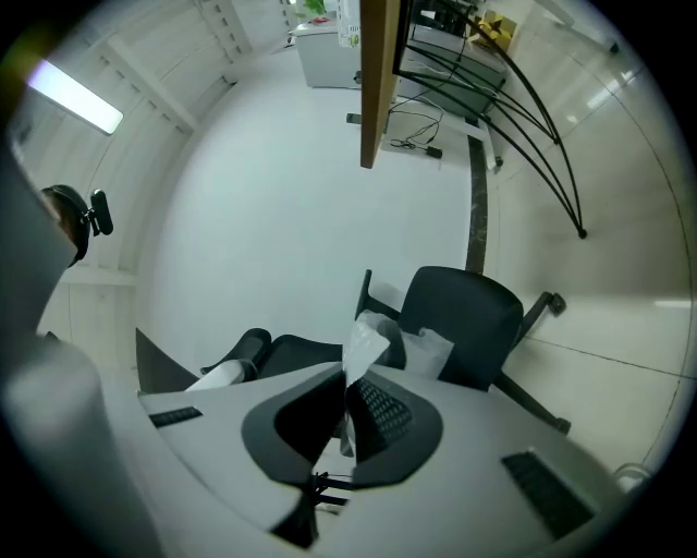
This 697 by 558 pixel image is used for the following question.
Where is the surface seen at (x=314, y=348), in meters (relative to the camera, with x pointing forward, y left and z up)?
(0.693, 0.150, -0.322)

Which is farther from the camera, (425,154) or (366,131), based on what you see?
(425,154)

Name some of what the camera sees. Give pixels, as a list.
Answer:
- bag (365,339)
- chair (456,310)

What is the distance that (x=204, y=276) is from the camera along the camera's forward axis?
2.796ft

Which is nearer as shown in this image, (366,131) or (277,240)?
(366,131)

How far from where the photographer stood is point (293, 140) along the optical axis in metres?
0.880

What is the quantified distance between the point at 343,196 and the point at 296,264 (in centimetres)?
44.6

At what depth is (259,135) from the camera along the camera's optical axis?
89.9cm

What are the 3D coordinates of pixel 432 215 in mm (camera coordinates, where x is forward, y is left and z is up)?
(803, -466, 336)

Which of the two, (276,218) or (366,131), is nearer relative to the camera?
(366,131)

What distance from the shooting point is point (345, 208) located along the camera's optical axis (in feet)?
2.744

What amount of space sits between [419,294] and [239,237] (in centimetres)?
99.8

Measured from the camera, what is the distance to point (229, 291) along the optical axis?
83.5 cm

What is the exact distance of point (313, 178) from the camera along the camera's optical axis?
2.810 feet

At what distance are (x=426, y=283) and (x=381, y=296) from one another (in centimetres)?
28.9

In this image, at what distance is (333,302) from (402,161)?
90.1cm

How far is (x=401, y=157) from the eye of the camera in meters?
0.828

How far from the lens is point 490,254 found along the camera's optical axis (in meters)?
0.714
